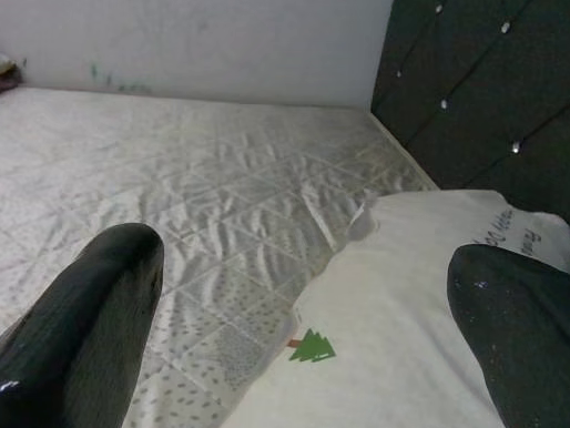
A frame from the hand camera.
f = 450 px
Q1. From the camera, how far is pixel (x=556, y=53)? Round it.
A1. Approximately 71 cm.

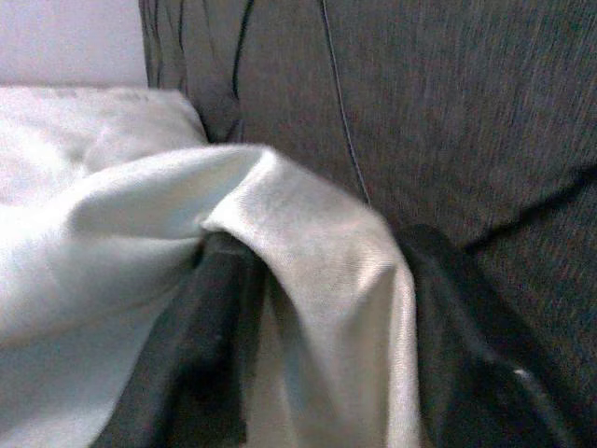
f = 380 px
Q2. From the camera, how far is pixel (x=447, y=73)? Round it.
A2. Approximately 10 cm.

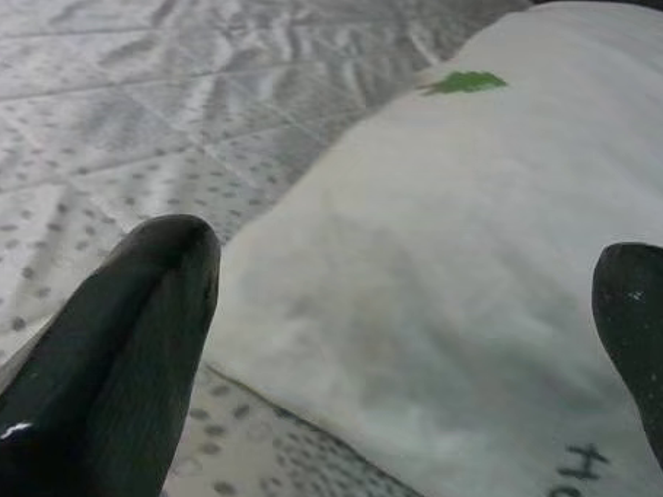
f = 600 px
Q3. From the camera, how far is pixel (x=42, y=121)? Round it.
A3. Approximately 41 cm.

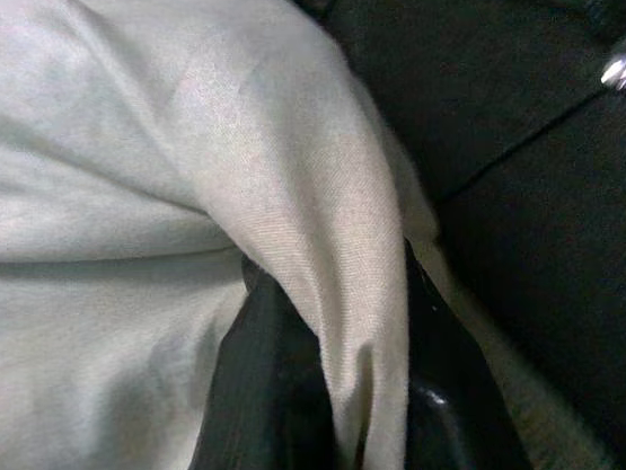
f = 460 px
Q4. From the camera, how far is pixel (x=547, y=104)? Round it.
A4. Approximately 20 cm.

